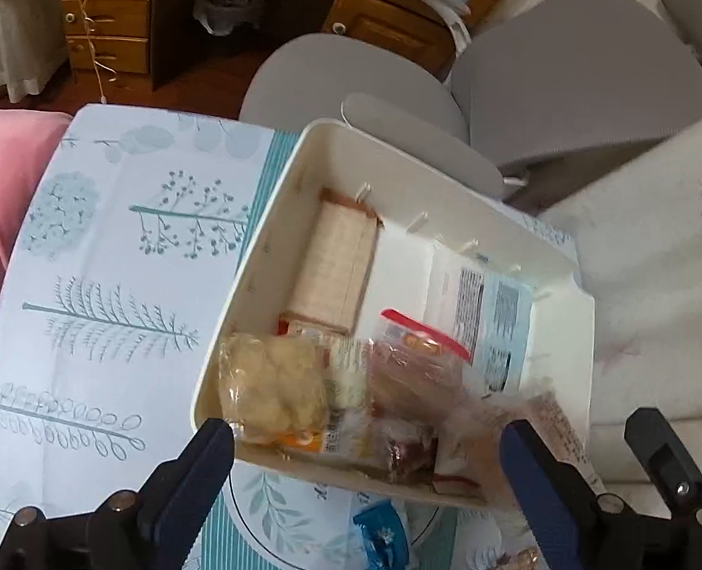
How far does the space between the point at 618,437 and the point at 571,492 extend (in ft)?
1.38

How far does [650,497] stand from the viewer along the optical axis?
279mm

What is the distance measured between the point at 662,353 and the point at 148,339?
1.725 feet

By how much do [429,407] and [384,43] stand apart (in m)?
0.94

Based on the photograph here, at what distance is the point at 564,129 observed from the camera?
45.3 centimetres

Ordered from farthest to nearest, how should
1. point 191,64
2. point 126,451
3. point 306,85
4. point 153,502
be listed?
point 191,64 > point 306,85 > point 126,451 > point 153,502

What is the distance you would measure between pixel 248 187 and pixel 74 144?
0.619 ft

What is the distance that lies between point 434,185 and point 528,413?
0.20 meters

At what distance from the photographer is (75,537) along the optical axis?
0.05 metres

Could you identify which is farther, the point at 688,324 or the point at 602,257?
the point at 602,257

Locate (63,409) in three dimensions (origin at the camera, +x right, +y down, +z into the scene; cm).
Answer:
(-21.9, 8.6, 21.4)

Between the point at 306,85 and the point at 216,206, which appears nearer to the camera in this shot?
the point at 216,206

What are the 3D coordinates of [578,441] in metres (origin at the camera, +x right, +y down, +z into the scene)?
(0.166, 0.111, 0.223)

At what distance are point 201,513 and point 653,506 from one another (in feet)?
1.53

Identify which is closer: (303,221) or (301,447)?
(301,447)

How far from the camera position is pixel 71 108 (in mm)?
891

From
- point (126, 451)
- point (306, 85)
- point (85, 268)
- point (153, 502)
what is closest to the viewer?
point (153, 502)

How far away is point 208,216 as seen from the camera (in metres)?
0.30

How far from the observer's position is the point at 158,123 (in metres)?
0.31

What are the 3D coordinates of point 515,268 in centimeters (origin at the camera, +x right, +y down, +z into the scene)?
(17.1, -2.0, 37.3)

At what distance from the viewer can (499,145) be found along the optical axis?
550 mm

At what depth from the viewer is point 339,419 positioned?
258 mm

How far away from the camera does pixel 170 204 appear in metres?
0.29
